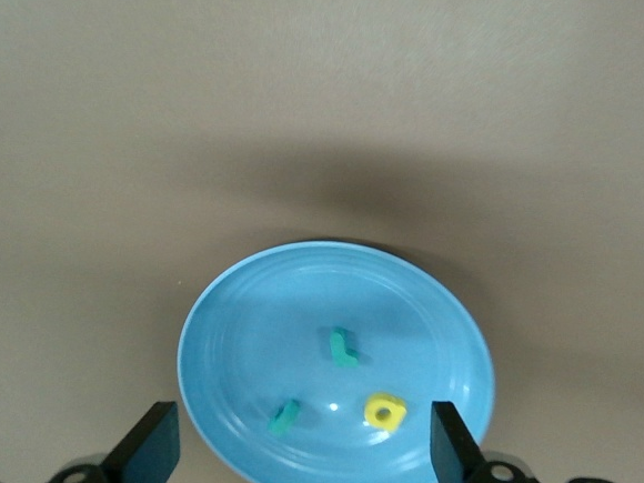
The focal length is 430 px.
<question>What is the distance between the camera and the spot at (222, 202)? Tell me briefly.</question>
<answer>26.5 cm from the camera.</answer>
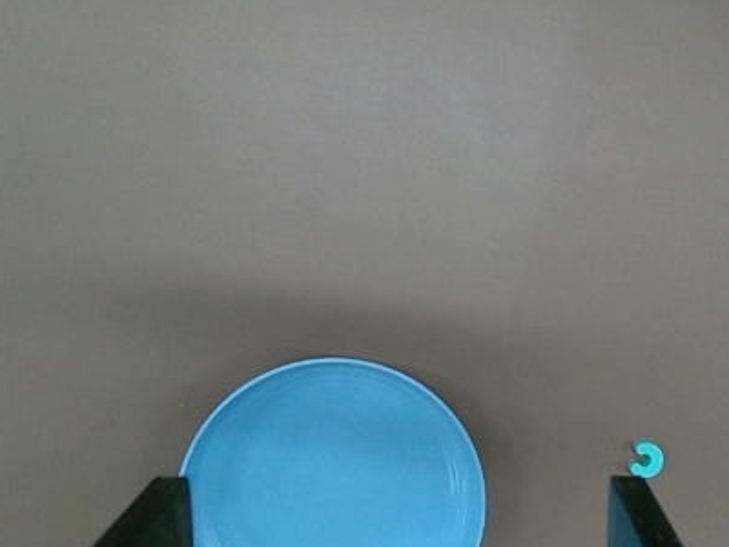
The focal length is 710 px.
<question>What is the distance between the camera and the spot at (148, 301)? Tell me briefly.</question>
<answer>48.2 cm from the camera.</answer>
